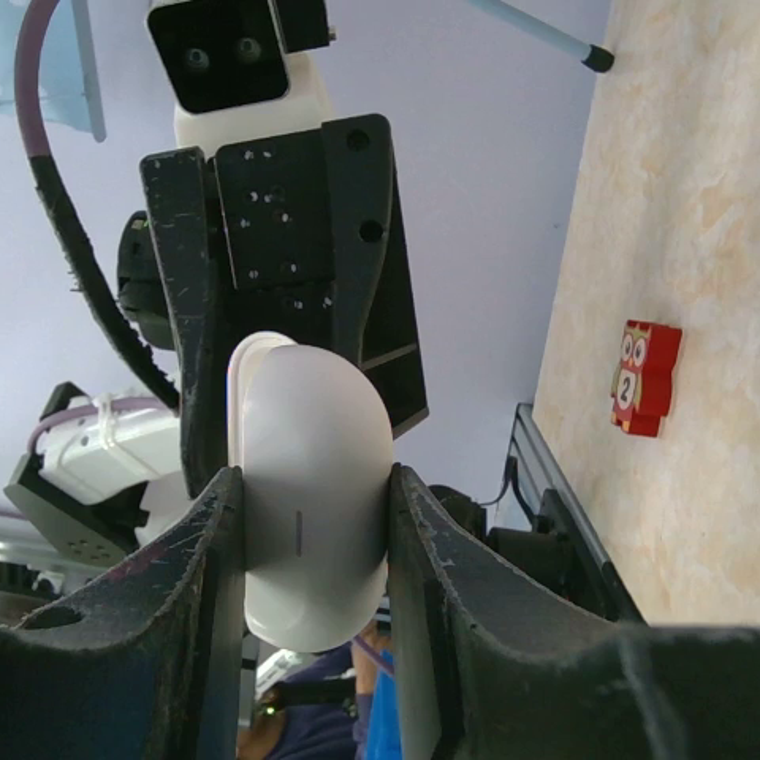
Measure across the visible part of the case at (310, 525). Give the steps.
True size ≈ 6.0 cm
Edge pixels: (310, 347), (310, 653)
Size in the image = 653 − 347 = 306 px
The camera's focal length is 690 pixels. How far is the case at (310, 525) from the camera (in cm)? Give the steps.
Depth = focal length × true size / size in the image = 690 × 6.0 / 306 = 13.5 cm
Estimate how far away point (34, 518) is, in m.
0.489
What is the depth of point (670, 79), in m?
0.475
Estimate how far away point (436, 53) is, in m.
0.704
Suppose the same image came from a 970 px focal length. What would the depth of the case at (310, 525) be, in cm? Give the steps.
Depth = focal length × true size / size in the image = 970 × 6.0 / 306 = 19.0 cm
